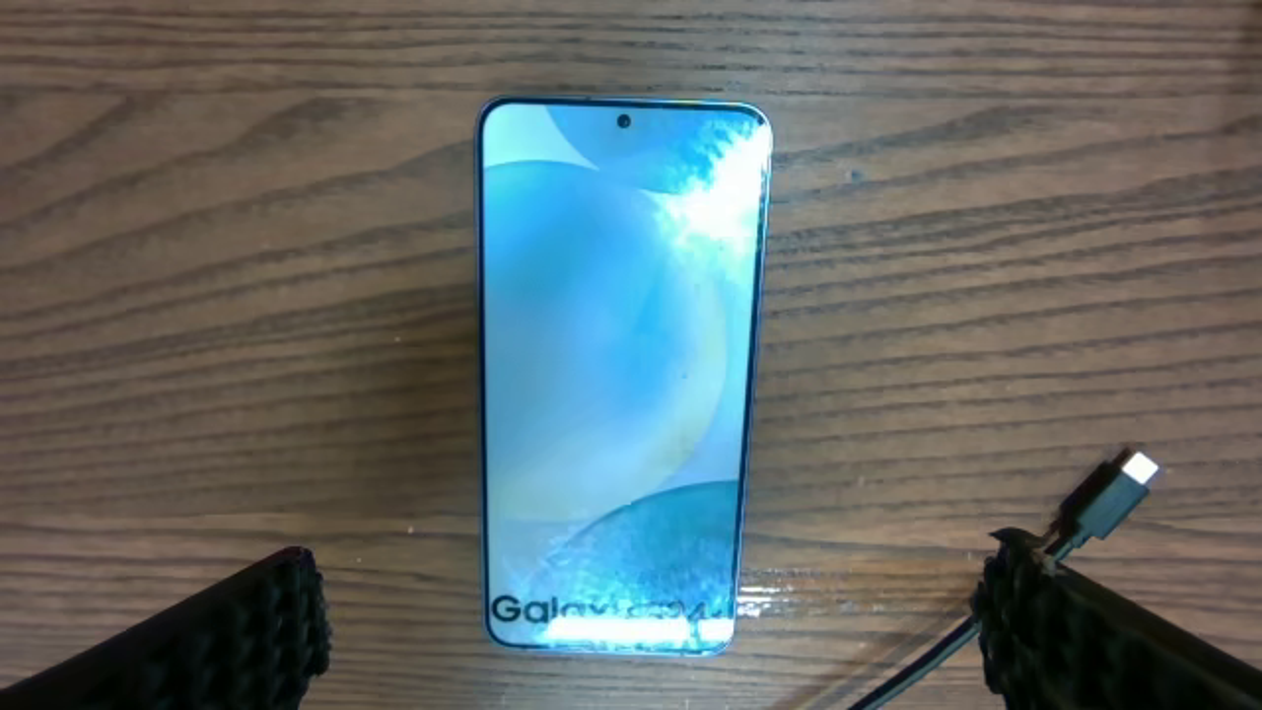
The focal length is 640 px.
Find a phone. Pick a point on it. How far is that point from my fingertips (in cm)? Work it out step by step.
Where the fingertips would meet: at (626, 583), depth ≈ 9.5 cm
Phone: at (624, 180), depth ≈ 16.3 cm
Forward = object depth − fingertip depth = 16.3 − 9.5 = 6.8 cm
Right of the fingertips ≈ -0.1 cm
Down from the fingertips ≈ -7.8 cm
Distance = √(forward² + right² + down²) = √(6.8² + (-0.1)² + (-7.8)²) = 10.3 cm
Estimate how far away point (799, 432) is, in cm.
18.8
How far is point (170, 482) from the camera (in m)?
0.190
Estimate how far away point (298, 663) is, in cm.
8.4
